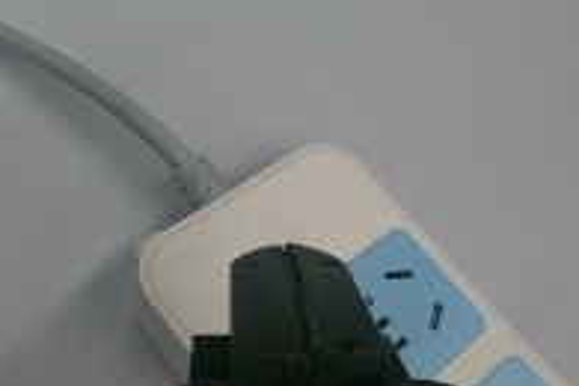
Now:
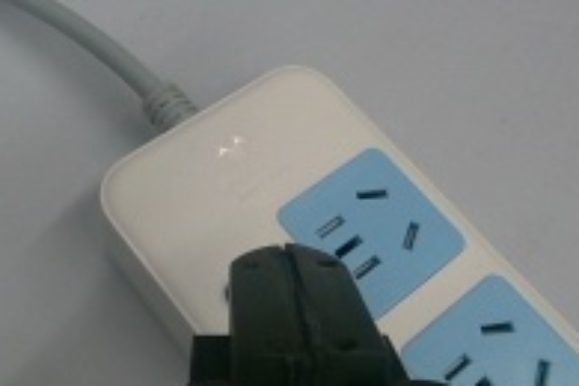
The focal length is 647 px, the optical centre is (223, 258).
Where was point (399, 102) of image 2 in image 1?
[410, 174]
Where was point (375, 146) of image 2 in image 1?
[401, 227]
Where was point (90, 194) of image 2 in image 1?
[116, 264]
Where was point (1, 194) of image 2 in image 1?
[26, 259]
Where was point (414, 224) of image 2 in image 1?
[438, 304]
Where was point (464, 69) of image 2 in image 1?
[470, 143]
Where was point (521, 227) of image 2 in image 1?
[526, 299]
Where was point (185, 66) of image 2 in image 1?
[206, 133]
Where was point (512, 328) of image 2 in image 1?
out of view
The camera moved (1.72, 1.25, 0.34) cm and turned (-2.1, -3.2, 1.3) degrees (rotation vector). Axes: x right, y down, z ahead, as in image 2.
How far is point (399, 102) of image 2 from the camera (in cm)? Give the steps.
Match in image 1: (410, 174)
Lens distortion: small
Corrected for the turn = (410, 174) rotated by (2.1, 3.2, -1.3) degrees = (449, 143)
Parallax in x = 449 - 399 = 50 px
Pixels from centre = 449 - 223 = 226 px
Depth = (focal length · move right - pixels from centre · move ahead) / parallax = (647 · 1.72 - 226 · 0.34) / 50 = (1112.84 - 76.84) / 50 = 1036 / 50 = 20.7 cm
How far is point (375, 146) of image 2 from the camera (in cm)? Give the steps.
Match in image 1: (401, 227)
Lens distortion: small
Corrected for the turn = (401, 227) rotated by (2.1, 3.2, -1.3) degrees = (440, 198)
Parallax in x = 440 - 375 = 65 px
Pixels from centre = 440 - 223 = 217 px
Depth = (focal length · move right - pixels from centre · move ahead) / parallax = (647 · 1.72 - 217 · 0.34) / 65 = (1112.84 - 73.78) / 65 = 1039.06 / 65 = 16.0 cm
